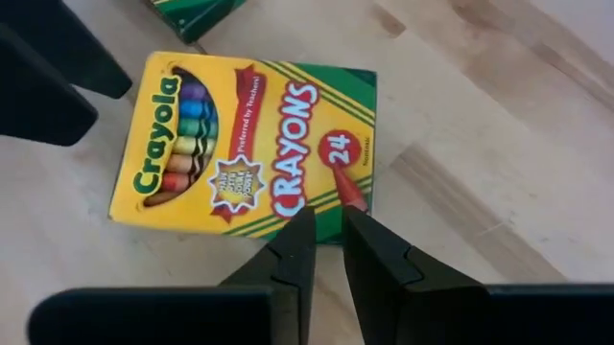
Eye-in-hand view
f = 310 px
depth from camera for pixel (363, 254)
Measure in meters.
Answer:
0.083 m
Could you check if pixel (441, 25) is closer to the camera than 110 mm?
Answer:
Nope
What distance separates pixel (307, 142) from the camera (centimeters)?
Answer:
12.2 cm
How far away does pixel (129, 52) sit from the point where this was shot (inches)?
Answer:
6.5 in
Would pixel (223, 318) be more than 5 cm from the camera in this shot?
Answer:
Nope
